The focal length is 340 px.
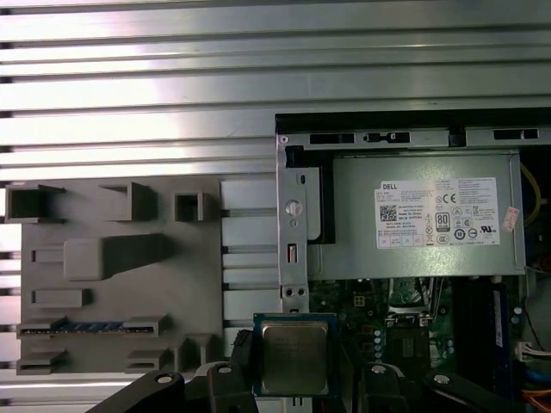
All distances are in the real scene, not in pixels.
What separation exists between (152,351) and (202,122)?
0.253 metres

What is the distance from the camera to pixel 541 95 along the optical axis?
37.6cm

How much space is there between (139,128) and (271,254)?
204mm

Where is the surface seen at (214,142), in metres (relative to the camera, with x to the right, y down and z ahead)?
(-0.066, -0.076, 0.379)

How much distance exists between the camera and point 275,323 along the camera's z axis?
15.2 centimetres

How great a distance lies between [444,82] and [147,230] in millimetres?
366

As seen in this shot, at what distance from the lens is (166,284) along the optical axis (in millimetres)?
367

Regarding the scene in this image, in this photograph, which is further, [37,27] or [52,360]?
[37,27]

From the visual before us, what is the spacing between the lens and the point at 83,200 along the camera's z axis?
0.373 metres

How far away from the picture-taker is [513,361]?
32.9 cm

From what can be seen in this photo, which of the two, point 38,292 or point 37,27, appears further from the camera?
point 37,27

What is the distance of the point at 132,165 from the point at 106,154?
0.107 feet

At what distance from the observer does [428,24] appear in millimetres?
379

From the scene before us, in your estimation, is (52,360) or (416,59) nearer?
(52,360)

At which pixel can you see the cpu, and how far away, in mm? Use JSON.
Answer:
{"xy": [294, 354], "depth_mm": 150}

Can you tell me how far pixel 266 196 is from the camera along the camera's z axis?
375mm

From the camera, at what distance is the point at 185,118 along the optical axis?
38.1cm

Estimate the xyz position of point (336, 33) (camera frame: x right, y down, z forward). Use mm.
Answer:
(69, -199, 380)
